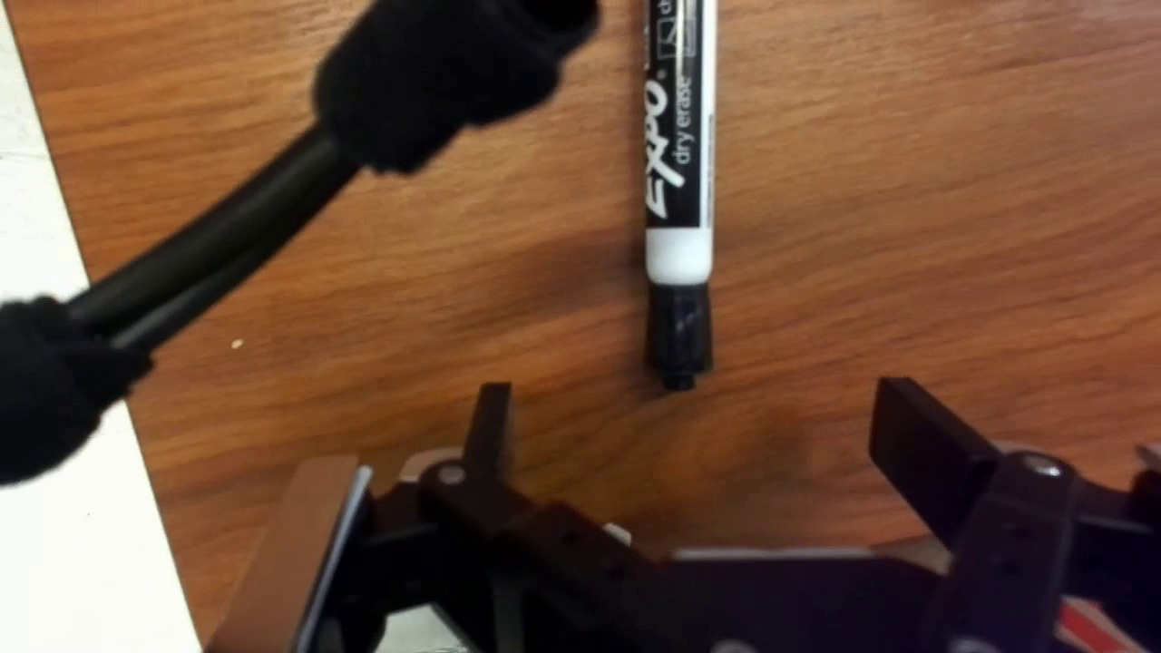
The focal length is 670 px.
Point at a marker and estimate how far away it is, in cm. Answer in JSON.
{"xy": [683, 345], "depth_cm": 17.0}
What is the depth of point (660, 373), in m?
0.178
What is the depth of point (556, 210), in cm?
17.8
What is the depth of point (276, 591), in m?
0.088
